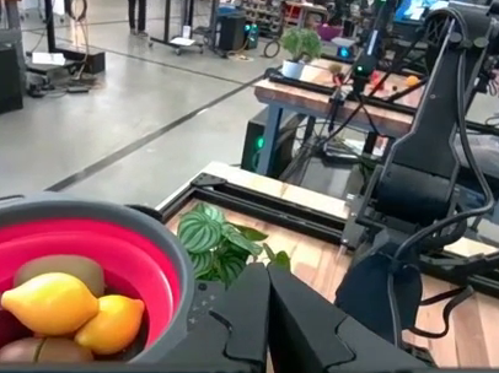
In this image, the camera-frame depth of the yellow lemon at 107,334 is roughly 29 cm.
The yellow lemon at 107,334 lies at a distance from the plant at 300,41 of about 181 cm.
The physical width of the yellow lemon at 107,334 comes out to 3 cm.
